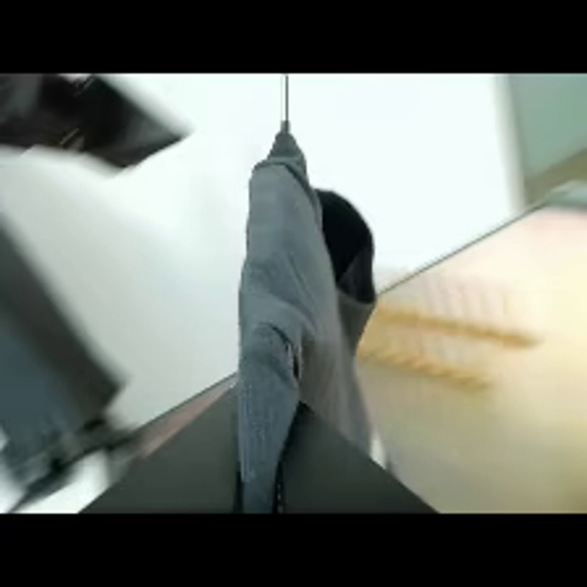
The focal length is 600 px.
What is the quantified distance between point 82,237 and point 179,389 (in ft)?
1.189

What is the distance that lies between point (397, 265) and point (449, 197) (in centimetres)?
19.0

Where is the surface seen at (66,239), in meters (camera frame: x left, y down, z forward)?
(0.333, -0.152, 1.063)

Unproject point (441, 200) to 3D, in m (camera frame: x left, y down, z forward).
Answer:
(-0.419, -0.282, 1.351)

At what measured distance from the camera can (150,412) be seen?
1.218 meters

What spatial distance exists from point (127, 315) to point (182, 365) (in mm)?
155

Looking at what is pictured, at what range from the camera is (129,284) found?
1.128 meters

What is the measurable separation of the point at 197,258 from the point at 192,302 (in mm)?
90

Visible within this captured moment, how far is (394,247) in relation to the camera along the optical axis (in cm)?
135.4

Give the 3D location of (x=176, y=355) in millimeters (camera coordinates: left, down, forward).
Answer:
(157, 59, 1208)

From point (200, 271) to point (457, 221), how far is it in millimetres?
620

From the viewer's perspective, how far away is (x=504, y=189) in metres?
1.391

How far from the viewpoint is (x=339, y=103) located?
3.985 feet

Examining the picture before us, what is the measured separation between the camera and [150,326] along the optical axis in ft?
3.845

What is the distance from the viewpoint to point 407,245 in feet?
4.462

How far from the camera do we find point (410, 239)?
1.358 meters

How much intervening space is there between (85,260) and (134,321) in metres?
0.151

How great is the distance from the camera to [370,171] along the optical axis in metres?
1.285
